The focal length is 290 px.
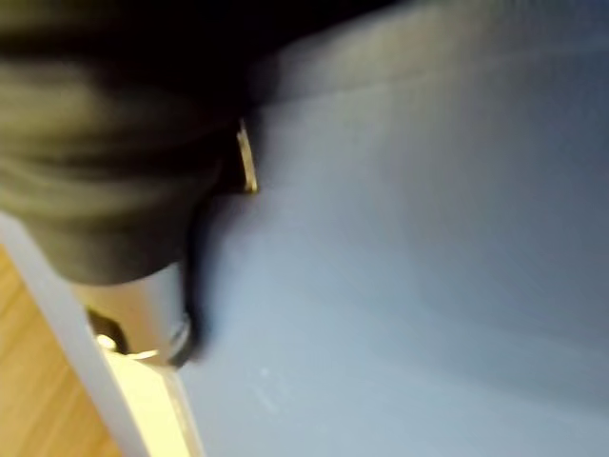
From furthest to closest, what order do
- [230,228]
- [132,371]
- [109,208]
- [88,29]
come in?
[132,371] → [230,228] → [109,208] → [88,29]

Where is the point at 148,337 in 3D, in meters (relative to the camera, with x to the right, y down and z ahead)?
(-0.059, 0.039, 0.117)

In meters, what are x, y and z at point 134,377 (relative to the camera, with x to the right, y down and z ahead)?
(-0.085, 0.072, 0.153)

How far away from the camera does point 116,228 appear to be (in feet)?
0.275

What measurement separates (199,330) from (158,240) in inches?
3.37

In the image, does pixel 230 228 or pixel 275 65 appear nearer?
pixel 275 65

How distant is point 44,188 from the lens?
0.076 meters

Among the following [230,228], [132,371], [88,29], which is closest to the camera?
[88,29]

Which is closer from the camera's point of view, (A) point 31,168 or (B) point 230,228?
(A) point 31,168

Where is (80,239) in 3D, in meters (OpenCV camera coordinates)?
(-0.065, 0.000, 0.088)

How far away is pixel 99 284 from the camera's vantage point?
9.8 centimetres

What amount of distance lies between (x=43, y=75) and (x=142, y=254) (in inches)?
2.12

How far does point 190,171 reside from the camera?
8.2 cm

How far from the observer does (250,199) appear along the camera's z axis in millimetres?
95

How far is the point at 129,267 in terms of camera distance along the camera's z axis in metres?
0.097

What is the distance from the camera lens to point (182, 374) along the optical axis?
0.170 meters

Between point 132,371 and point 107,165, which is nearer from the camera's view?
point 107,165

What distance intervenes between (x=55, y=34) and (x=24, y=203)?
1.75 inches

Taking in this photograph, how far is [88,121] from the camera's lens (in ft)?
0.201

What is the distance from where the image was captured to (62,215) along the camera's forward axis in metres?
0.081

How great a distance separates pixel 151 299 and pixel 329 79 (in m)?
0.096

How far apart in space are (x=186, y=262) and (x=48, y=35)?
0.076 m

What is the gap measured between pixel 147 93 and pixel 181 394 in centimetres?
17.3
